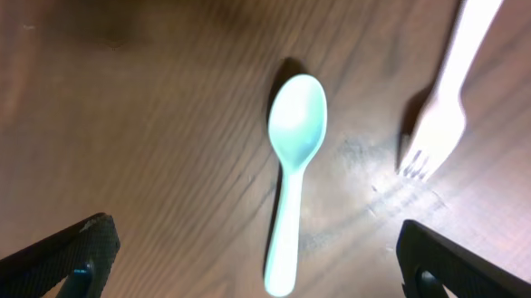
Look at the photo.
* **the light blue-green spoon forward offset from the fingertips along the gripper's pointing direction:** 8.6 cm.
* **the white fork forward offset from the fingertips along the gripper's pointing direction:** 8.1 cm.
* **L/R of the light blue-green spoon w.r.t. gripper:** Right.
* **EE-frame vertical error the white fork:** 0.6 cm up.
